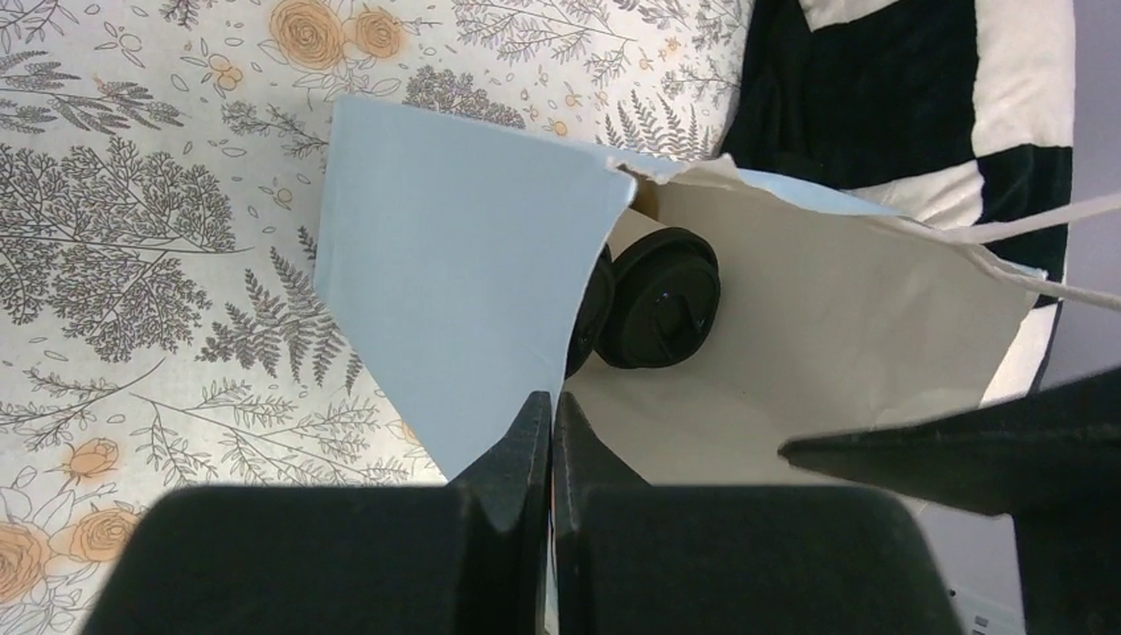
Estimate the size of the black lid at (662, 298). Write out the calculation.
Real size ~ 7.6 cm
Endpoints: (648, 367), (678, 228)
Size in the image = sqrt((678 - 648)**2 + (367 - 228)**2) = 142 px
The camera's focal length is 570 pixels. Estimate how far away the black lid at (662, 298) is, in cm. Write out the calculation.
Depth = focal length * real size / size in the image = 570 * 7.6 / 142 = 30.5 cm
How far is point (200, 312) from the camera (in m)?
0.30
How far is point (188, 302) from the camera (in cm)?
29.4
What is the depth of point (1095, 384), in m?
0.14
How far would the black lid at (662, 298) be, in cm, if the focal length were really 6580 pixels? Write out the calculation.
Depth = focal length * real size / size in the image = 6580 * 7.6 / 142 = 352.2 cm
